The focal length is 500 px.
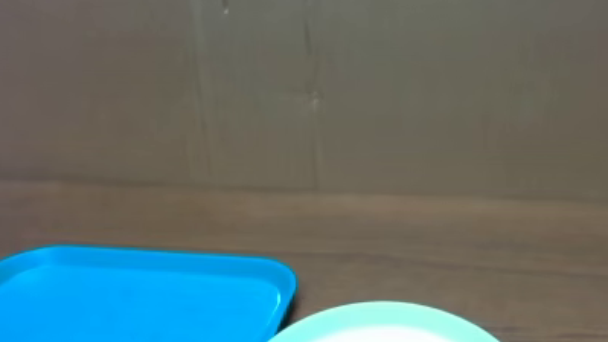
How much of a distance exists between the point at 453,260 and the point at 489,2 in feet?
0.928

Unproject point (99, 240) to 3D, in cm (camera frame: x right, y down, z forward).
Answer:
(-22.4, 7.8, 57.8)

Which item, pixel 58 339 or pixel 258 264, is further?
pixel 258 264

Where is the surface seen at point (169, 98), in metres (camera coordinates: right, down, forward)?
(-0.171, -0.093, 0.682)

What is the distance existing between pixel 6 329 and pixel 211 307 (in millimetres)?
164

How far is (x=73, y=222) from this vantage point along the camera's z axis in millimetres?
629

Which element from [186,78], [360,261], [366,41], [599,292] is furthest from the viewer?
[186,78]

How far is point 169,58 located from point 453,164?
38.1 centimetres

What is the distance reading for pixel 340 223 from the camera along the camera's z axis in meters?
0.565

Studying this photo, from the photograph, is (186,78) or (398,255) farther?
(186,78)

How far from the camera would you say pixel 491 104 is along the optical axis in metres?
0.563

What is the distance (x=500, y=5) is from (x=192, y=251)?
1.388ft

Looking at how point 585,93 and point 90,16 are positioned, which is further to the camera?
point 90,16

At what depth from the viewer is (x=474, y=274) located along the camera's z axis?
444 millimetres

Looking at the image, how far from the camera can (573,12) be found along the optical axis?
50.6 centimetres

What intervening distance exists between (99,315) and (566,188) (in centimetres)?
52.0

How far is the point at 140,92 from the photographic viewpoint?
69.1cm

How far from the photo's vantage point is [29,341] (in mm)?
413

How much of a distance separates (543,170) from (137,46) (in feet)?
1.737

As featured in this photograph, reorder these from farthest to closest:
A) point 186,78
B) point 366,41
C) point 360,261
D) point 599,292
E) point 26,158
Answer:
point 26,158
point 186,78
point 366,41
point 360,261
point 599,292

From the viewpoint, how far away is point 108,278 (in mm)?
492

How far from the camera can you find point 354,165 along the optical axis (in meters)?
0.639

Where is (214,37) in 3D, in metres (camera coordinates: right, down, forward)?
(-0.106, -0.161, 0.635)
